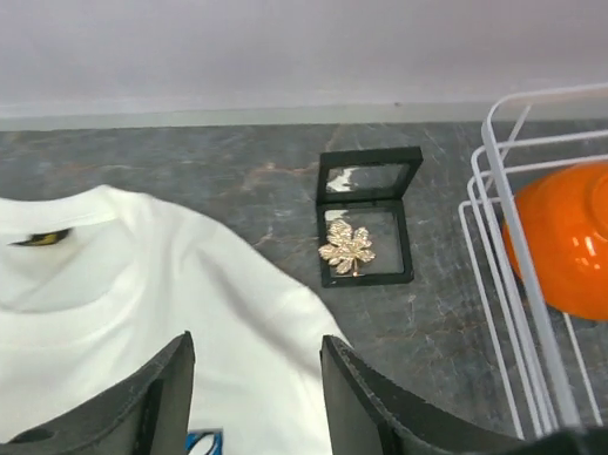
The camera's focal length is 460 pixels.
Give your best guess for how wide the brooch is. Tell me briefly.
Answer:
I'd say 0.040 m.
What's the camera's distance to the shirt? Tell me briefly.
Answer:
That's 0.357 m.
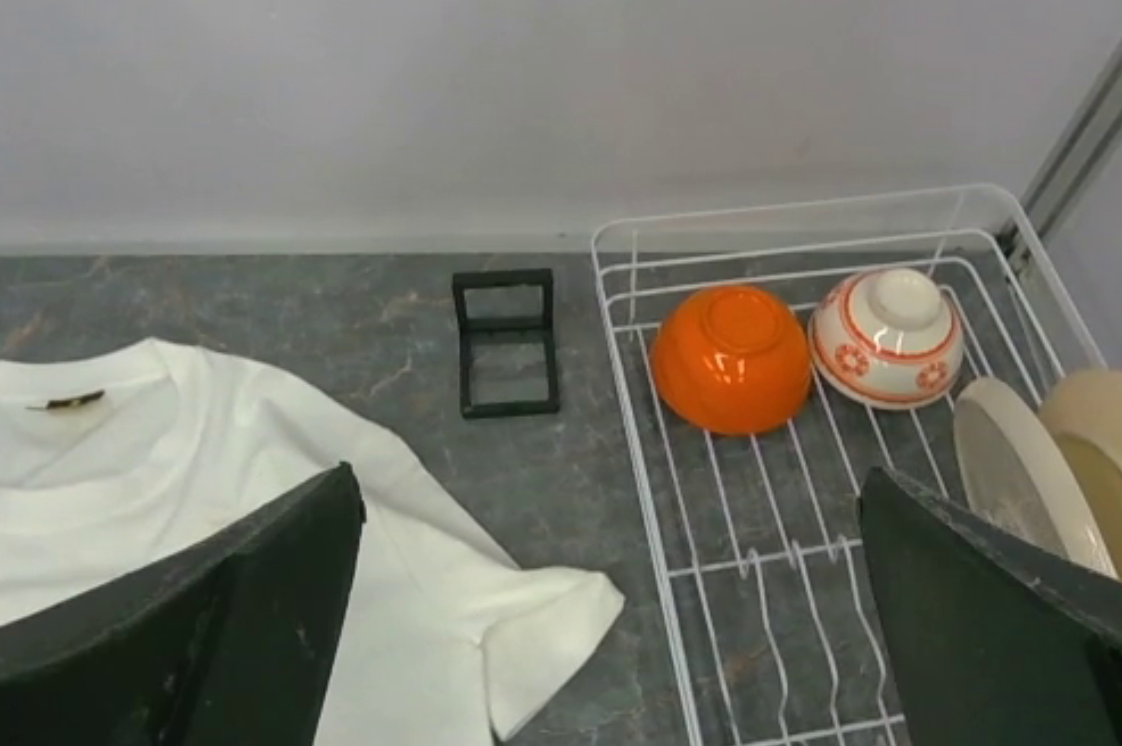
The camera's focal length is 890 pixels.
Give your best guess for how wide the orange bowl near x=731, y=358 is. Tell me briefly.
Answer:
I'd say 0.109 m.
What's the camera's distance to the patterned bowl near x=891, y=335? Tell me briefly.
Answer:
That's 0.609 m.
